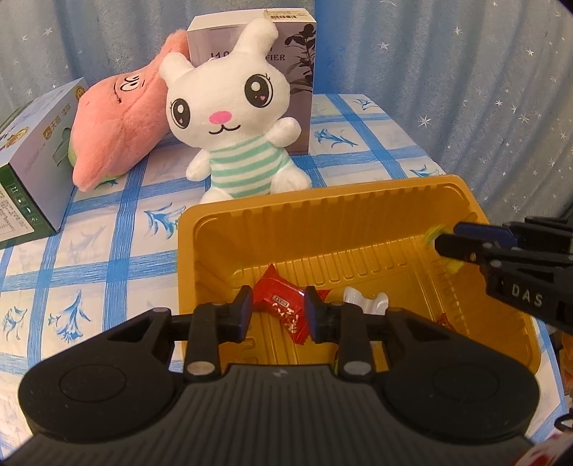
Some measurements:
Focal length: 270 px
Measured from the camera, the farther of the pink plush near (114, 118) and the golden plastic tray near (322, 201) is the pink plush.
Measured from the camera, the farther of the grey box near (300, 72) and the spot at (419, 171) is the spot at (419, 171).
Measured from the camera, the farther of the spot at (403, 83) and the spot at (76, 340) is the spot at (403, 83).
Measured from the camera, the farther of the spot at (161, 281) and the red wrapped candy near (283, 315) is the spot at (161, 281).
Along the camera's viewing axis, the white bunny plush near (232, 118) is 214 mm out.
The spot at (261, 59) has a depth from the camera of 209 mm.
Seen from the camera, the spot at (212, 130) lies at a depth of 222 mm.
The spot at (203, 133) has a depth from the camera of 226 mm.
